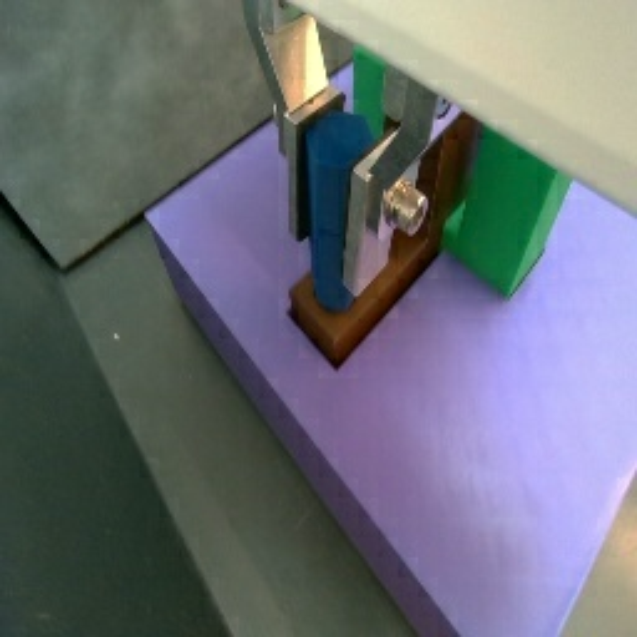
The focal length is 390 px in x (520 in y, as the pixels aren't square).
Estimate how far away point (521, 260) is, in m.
0.160
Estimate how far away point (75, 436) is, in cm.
17.2
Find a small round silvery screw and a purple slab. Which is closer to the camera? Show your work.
Small round silvery screw: pixel (406, 207), depth ≈ 11.2 cm
Purple slab: pixel (478, 449), depth ≈ 14.5 cm
Depths: 11.2 < 14.5
Closer to the camera: small round silvery screw
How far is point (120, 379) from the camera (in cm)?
23.5
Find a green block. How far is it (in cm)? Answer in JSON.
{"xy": [501, 230], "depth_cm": 16.1}
